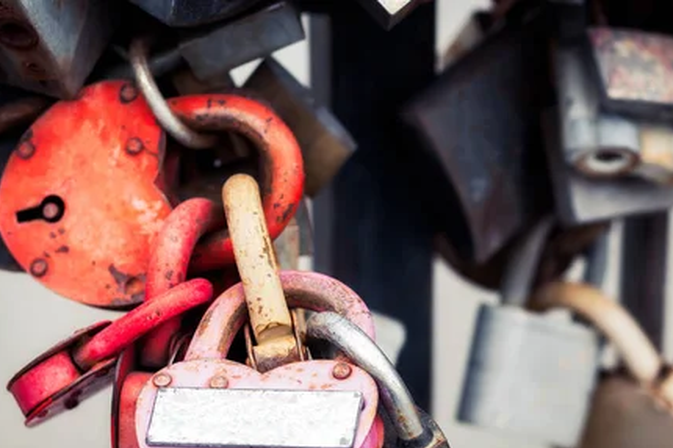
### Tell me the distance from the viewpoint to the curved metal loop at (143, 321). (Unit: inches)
I'd estimate 20.2 in.

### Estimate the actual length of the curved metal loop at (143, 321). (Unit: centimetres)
It comes to about 4.3 cm.

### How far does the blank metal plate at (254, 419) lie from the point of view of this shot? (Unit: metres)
The blank metal plate at (254, 419) sits about 0.478 m away.

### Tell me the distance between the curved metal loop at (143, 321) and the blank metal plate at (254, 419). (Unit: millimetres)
Best guess: 54 mm.

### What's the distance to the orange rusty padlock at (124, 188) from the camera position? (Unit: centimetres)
Looks like 57.3 cm.

